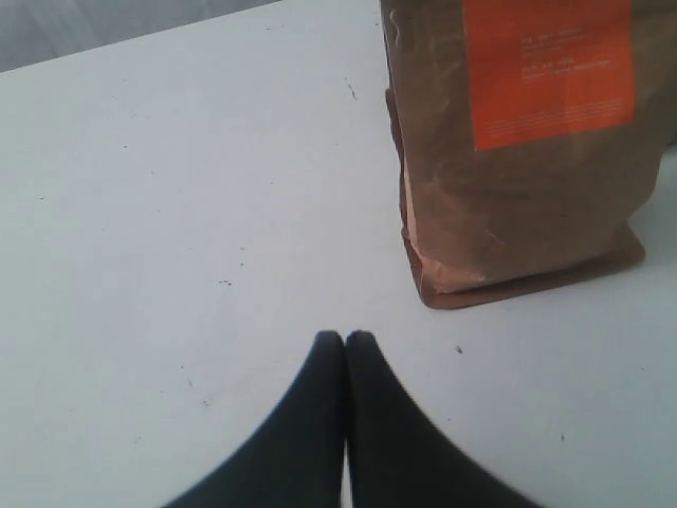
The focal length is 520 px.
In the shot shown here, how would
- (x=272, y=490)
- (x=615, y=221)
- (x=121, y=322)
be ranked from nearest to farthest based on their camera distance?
(x=272, y=490) → (x=615, y=221) → (x=121, y=322)

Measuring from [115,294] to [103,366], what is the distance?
0.172ft

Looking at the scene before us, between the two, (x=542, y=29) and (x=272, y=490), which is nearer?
(x=272, y=490)

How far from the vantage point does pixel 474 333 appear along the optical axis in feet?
0.835

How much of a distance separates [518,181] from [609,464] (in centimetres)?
11.4

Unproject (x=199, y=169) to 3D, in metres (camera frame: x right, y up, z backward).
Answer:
(-0.107, 0.047, -0.404)

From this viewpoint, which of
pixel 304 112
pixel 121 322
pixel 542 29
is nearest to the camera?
pixel 542 29

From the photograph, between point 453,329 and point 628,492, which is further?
point 453,329

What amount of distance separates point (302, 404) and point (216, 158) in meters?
0.350

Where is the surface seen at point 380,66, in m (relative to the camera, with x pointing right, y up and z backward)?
(0.039, 0.149, -0.474)

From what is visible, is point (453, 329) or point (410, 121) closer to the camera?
point (410, 121)

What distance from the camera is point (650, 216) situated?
29.0cm

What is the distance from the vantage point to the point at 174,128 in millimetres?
458

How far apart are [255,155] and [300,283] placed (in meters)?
0.145

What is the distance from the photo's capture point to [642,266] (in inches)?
10.48

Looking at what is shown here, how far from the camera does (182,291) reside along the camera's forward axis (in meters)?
0.310

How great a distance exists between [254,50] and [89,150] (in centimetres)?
20.0

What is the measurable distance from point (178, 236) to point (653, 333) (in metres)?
0.276

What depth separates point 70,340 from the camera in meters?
0.297

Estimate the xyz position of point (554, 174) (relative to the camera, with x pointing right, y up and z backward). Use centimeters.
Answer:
(8.7, 2.3, -21.1)

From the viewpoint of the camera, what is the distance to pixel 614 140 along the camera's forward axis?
0.205m

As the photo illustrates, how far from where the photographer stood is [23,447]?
252mm

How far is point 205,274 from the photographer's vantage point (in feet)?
1.040
